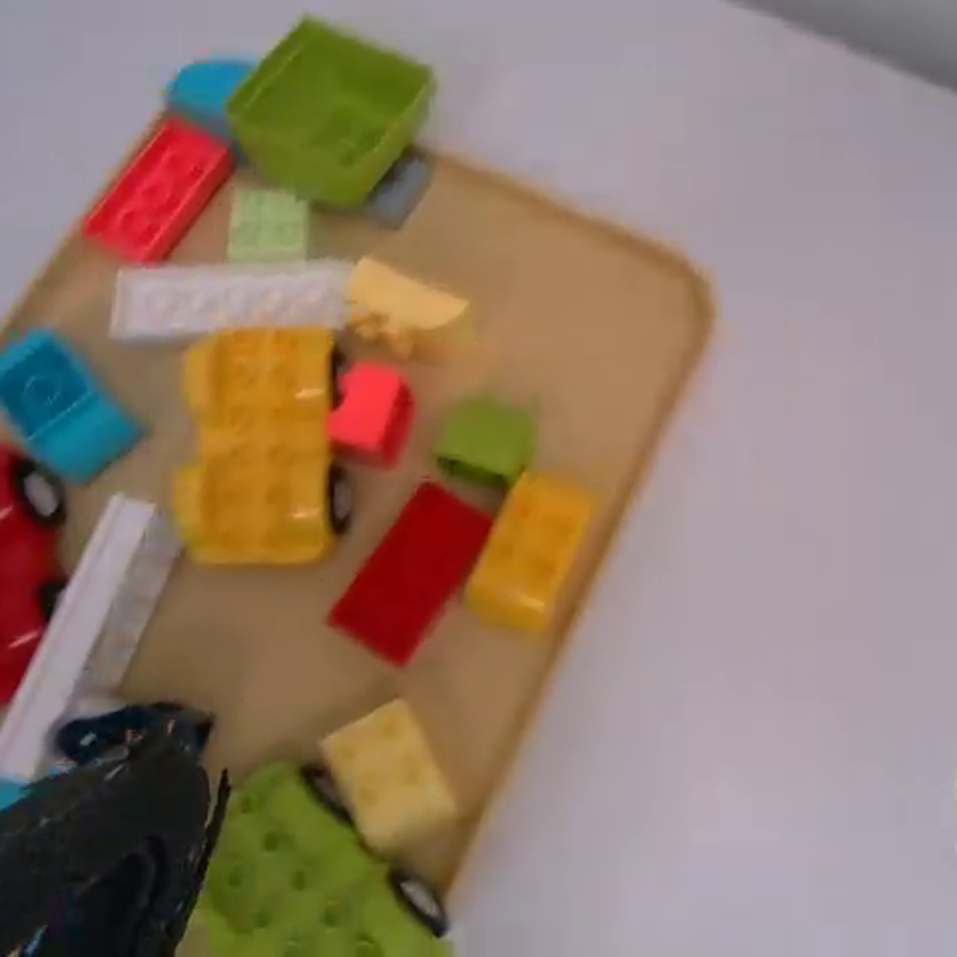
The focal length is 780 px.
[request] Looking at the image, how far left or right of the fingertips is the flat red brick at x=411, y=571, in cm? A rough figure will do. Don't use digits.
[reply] six centimetres to the left
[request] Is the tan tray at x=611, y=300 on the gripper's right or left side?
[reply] right
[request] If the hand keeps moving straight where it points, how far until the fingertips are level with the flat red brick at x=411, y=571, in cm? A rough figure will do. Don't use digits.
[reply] eighteen centimetres
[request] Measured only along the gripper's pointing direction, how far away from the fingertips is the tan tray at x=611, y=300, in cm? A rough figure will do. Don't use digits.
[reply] twenty-seven centimetres
